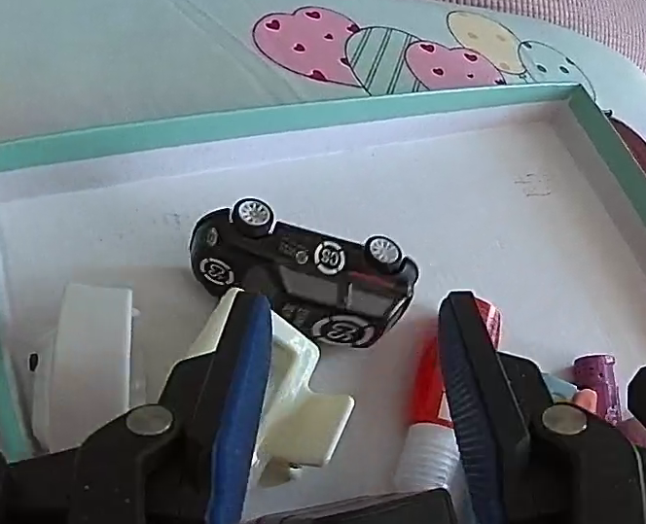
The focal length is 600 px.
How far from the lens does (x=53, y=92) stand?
215mm

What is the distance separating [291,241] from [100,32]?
14.2 centimetres

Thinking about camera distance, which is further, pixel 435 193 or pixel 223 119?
pixel 435 193

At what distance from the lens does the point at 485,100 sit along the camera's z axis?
10.47 inches

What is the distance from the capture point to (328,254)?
0.184m

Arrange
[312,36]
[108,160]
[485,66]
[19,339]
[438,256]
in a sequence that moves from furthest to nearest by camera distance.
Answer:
[485,66] → [312,36] → [438,256] → [108,160] → [19,339]

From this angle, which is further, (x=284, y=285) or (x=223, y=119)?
(x=223, y=119)

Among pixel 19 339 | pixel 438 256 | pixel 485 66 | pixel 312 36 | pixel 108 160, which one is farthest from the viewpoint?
pixel 485 66

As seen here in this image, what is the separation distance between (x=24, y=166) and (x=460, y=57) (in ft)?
0.790

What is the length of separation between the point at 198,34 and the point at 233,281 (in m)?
0.136

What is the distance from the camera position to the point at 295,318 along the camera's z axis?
18.9 centimetres

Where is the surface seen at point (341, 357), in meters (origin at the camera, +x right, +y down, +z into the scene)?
(0.006, 0.033, 0.205)

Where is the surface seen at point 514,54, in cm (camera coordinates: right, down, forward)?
(11.9, -12.6, 34.0)

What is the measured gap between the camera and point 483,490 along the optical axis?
8.3cm

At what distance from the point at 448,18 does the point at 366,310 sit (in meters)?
0.234

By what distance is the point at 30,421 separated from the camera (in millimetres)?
155

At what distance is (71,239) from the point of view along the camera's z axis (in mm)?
190

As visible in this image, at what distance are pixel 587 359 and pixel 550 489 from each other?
0.567ft

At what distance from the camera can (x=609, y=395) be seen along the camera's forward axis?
0.720 feet

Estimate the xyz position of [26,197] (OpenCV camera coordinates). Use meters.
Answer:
(-0.102, -0.019, 0.188)

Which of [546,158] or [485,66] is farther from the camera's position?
[485,66]

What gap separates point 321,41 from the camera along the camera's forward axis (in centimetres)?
28.5

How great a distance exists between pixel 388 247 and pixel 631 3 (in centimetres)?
49.3
